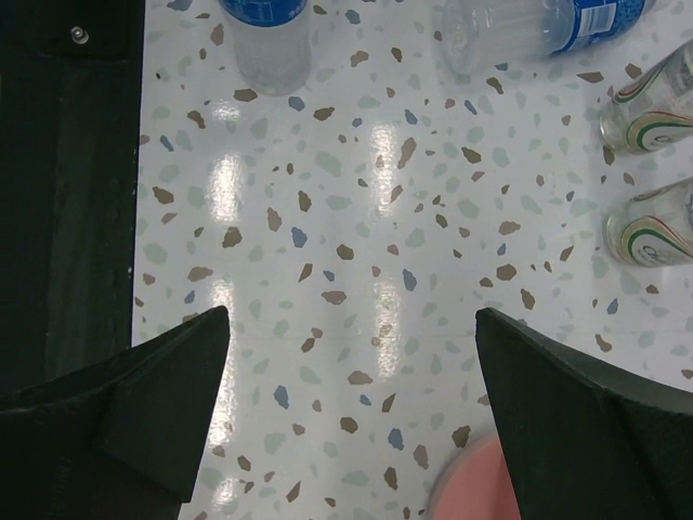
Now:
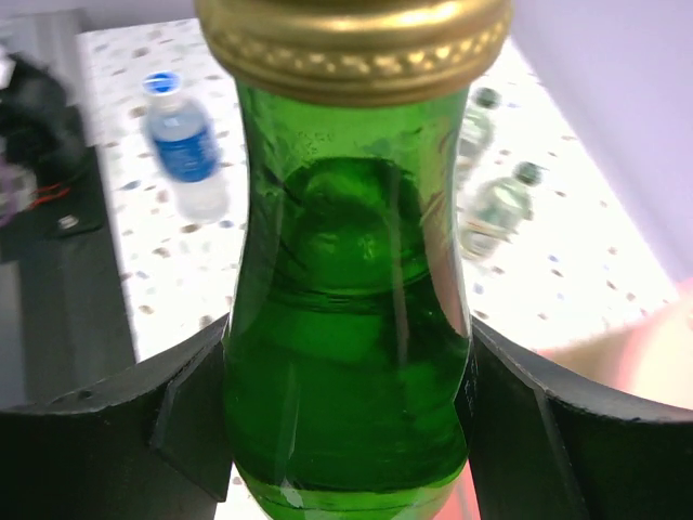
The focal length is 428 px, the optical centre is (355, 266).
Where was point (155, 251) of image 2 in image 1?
[191, 115]
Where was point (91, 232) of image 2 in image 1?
[111, 61]
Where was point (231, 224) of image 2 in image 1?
[301, 106]
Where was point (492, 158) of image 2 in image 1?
out of view
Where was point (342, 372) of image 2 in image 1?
out of view
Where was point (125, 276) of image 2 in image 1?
[143, 139]
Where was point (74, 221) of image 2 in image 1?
[86, 37]
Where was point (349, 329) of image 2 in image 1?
out of view
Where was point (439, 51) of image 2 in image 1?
out of view
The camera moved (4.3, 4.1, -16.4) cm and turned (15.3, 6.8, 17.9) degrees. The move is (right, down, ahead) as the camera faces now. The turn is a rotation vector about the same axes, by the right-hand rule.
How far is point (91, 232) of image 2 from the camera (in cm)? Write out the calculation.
Match in image 1: (111, 61)
Lens distortion: small
Without the rotation = (111, 61) rotated by (-15.3, -6.8, -17.9) degrees = (22, 267)
Shift in x = 22 − 91 = -69 px
Pixels from centre = 22 − 355 = -333 px
Depth = (focal length × move right − pixels from centre × move ahead) ÷ shift = (428 × 4.3 − (-333) × (-16.4)) ÷ (-69) = (1840.4 − 5461.2) ÷ (-69) = -3620.8 ÷ (-69) = 52.5 cm
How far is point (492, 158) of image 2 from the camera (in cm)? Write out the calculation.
Match in image 1: out of view, so can't triangulate
Estimated depth ≈ 65.4 cm
